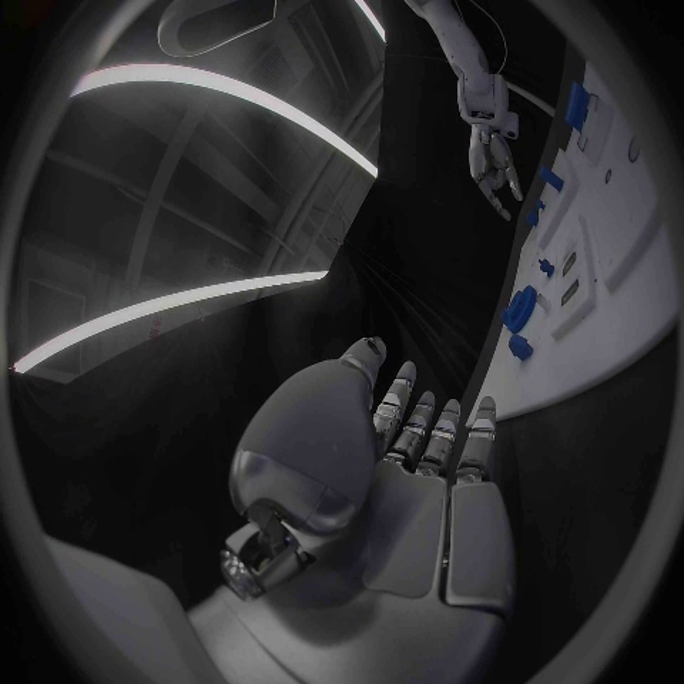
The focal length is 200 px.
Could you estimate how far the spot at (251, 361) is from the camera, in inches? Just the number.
33
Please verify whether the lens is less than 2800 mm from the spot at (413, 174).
Yes.
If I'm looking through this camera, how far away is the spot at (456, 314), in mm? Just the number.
1068
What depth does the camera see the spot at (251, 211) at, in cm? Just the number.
189
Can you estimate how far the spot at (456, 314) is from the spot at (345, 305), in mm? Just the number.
723
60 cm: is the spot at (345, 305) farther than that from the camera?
Yes.
